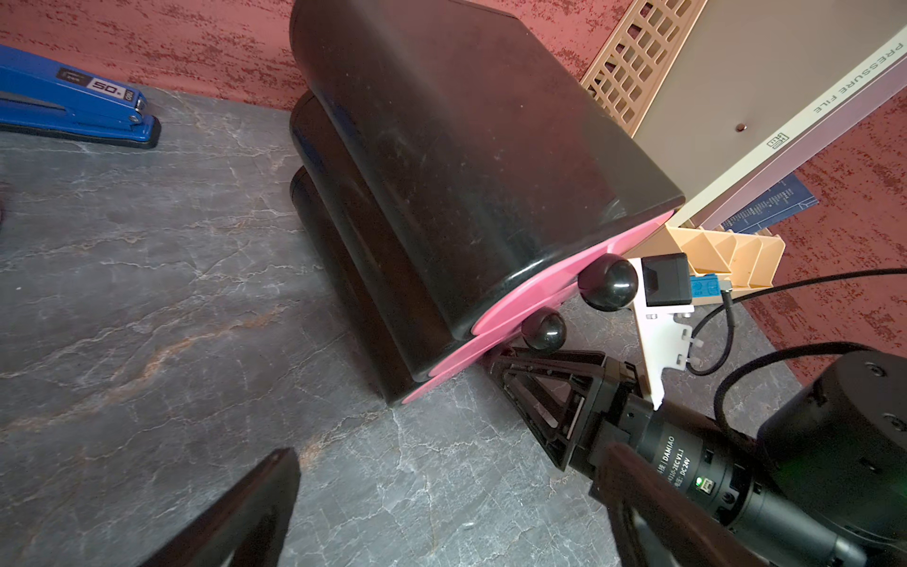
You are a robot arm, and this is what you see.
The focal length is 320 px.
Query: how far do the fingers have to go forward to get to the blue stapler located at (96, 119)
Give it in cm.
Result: 22.2
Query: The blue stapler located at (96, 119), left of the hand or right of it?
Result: left
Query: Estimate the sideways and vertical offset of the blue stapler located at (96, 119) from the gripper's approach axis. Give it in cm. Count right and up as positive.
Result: [-28.6, 8.1]
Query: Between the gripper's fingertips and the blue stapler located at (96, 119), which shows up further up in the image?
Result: the blue stapler located at (96, 119)
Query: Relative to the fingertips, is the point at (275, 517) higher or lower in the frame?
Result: lower
